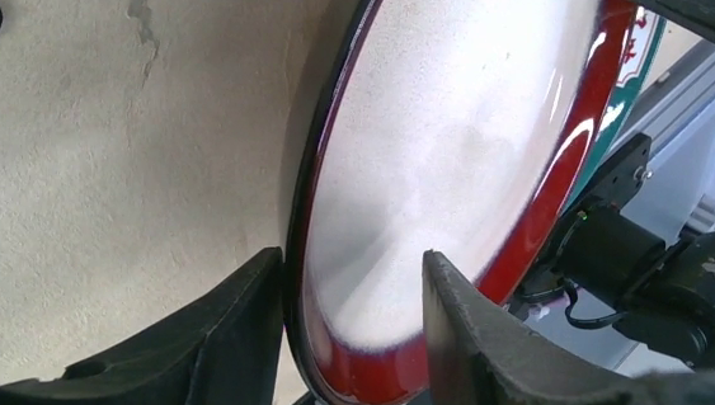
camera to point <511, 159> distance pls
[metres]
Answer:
Estimated at 0.241 m.
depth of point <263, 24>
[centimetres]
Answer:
Looks like 18.0 cm.
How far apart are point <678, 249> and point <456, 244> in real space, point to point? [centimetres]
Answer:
Roughly 22.4 cm in a straight line.
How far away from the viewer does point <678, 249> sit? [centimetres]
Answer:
36.8 cm or so.
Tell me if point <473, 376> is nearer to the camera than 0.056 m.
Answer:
nope
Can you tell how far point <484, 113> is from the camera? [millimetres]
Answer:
Looks like 214 mm.
